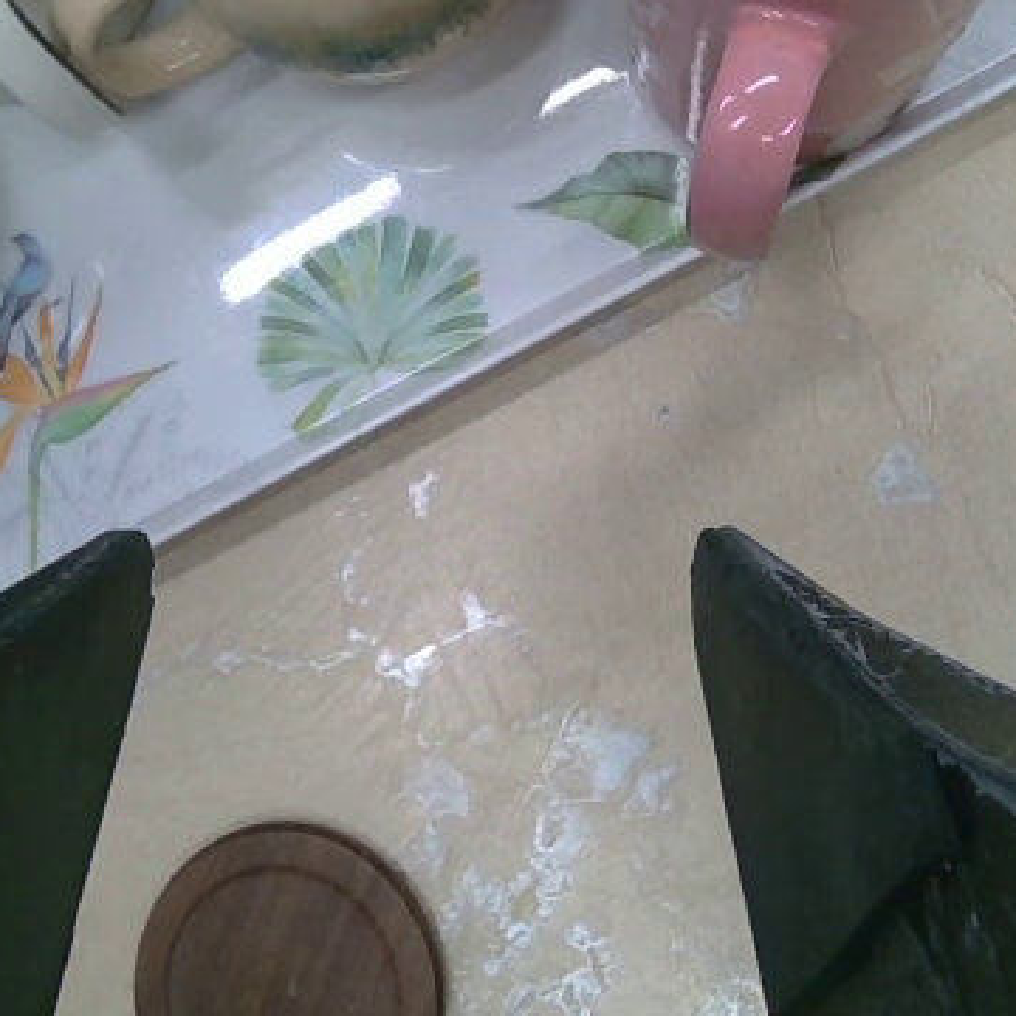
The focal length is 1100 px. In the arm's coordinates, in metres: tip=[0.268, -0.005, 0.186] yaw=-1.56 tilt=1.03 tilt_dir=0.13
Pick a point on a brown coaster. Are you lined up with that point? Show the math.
Brown coaster: at (289, 932)
Where the gripper would land, going straight down: (564, 569)
Gap right in the picture ≈ -0.078 m
Gap up in the picture ≈ -0.101 m
Picture right, in the arm's axes = (cos(yaw), sin(yaw)) = (cos(-1.56), sin(-1.56)) = (0.011, -1.000)
Picture up, in the arm's axes = (-sin(yaw), cos(yaw)) = (1.000, 0.011)
Move = gap right × picture right + gap up × picture up = -0.078 × (0.011, -1.000) + (-0.101) × (1.000, 0.011) = (-0.102, 0.077) m
Goal = tip + move = (0.268, -0.005) + (-0.102, 0.077) = (0.166, 0.072) m
Length of the move = √((-0.102)² + 0.077²) = 0.128 m
Lined up (within 0.02 m)? 0.128 ≥ 0.02, so no
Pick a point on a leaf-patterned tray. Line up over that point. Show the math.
Leaf-patterned tray: at (385, 292)
Where the gripper would land, going straight down: (564, 569)
Gap right in the picture ≈ -0.050 m
Gap up in the picture ≈ 0.081 m
Picture right, in the arm's axes = (cos(yaw), sin(yaw)) = (cos(-1.56), sin(-1.56)) = (0.011, -1.000)
Picture up, in the arm's axes = (-sin(yaw), cos(yaw)) = (1.000, 0.011)
Move = gap right × picture right + gap up × picture up = -0.050 × (0.011, -1.000) + 0.081 × (1.000, 0.011) = (0.080, 0.051) m
Goal = tip + move = (0.268, -0.005) + (0.080, 0.051) = (0.348, 0.046) m
Length of the move = √(0.080² + 0.051²) = 0.095 m
Lined up before the move (within 0.02 m)? 0.095 ≥ 0.02, so no
